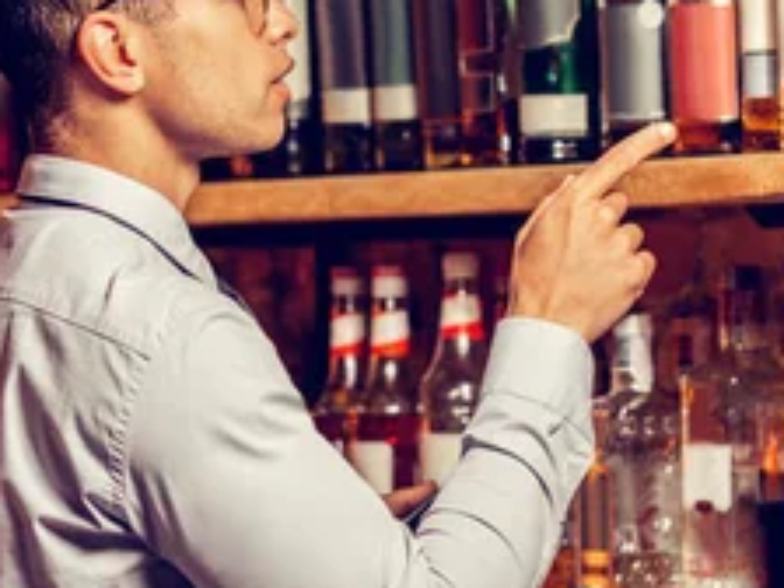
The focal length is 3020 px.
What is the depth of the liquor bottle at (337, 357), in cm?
304.3
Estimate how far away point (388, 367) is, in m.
2.992
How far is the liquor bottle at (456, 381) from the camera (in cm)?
291.8
